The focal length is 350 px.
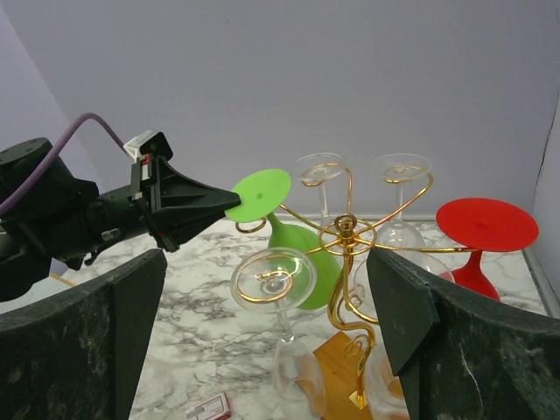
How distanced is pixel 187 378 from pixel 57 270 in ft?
1.94

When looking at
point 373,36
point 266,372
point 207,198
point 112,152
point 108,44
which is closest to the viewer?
point 207,198

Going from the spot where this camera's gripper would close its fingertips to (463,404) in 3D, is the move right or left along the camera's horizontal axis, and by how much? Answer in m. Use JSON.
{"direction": "right", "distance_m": 0.048}

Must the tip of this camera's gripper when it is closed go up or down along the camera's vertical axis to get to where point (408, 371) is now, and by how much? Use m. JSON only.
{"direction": "down", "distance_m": 0.031}

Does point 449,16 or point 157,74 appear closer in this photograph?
point 449,16

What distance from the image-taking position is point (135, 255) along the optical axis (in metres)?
0.94

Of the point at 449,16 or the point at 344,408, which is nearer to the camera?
the point at 344,408

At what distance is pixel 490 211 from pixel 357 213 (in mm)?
620

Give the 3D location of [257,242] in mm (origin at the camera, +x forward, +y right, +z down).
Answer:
(884, -61, 79)

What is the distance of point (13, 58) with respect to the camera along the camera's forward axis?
2.797ft

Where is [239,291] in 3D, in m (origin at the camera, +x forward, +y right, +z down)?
(0.278, -0.034, 0.064)

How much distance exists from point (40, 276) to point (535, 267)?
2.639 ft

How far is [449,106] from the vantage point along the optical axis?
70.1cm

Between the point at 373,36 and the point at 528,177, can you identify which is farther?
the point at 528,177

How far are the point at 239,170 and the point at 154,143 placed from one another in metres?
0.51

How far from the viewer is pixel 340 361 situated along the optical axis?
55.2 centimetres

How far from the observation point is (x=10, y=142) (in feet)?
2.77

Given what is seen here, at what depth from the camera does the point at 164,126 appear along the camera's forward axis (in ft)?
3.00

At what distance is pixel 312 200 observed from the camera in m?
0.93

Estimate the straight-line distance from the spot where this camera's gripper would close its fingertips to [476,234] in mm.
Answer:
206

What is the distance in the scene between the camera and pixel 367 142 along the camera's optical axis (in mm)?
794

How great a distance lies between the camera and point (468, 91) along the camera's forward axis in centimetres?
67.5

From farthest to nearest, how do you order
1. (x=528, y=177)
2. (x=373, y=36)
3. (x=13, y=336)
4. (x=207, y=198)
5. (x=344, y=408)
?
(x=528, y=177), (x=373, y=36), (x=344, y=408), (x=207, y=198), (x=13, y=336)

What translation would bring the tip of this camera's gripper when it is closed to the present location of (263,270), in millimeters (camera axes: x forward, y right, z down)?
(140, -8, 31)

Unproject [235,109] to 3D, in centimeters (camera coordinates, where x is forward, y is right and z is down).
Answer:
(83.1, -11.1, -24.6)

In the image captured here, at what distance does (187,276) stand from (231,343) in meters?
0.24

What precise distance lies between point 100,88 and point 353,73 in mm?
653
